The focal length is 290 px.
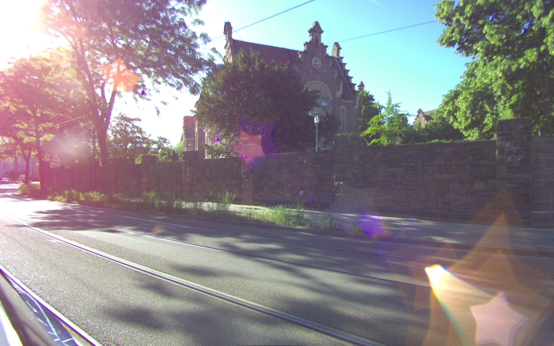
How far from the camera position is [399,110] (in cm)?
4549

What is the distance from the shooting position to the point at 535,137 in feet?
23.9

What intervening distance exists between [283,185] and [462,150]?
651 centimetres

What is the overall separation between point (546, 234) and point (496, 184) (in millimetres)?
1685

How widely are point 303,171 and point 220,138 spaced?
43.7 feet

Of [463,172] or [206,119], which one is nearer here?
[463,172]

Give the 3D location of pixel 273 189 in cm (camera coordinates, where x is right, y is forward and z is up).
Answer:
(3, 1255, -75)

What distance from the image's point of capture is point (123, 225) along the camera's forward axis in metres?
9.67

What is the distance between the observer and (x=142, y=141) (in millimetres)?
44729

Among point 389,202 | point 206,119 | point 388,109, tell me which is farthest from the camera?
point 388,109

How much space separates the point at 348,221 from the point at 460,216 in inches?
122

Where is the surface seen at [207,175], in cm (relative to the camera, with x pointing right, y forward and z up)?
(-346, 1536, -18)

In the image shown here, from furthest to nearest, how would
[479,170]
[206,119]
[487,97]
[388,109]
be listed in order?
[388,109] > [206,119] > [487,97] > [479,170]

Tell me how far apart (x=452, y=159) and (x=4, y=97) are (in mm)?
31391

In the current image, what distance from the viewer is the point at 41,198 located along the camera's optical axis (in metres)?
22.2

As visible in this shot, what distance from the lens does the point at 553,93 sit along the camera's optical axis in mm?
15566

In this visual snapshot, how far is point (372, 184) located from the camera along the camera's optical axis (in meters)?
9.87

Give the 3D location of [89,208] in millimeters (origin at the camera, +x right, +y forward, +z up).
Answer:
(-9728, 15264, -1867)

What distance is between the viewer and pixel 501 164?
25.1 feet

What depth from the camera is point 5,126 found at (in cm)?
3241

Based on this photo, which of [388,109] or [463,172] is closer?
[463,172]

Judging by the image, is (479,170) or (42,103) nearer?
(479,170)

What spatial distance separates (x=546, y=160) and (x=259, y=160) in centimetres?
946
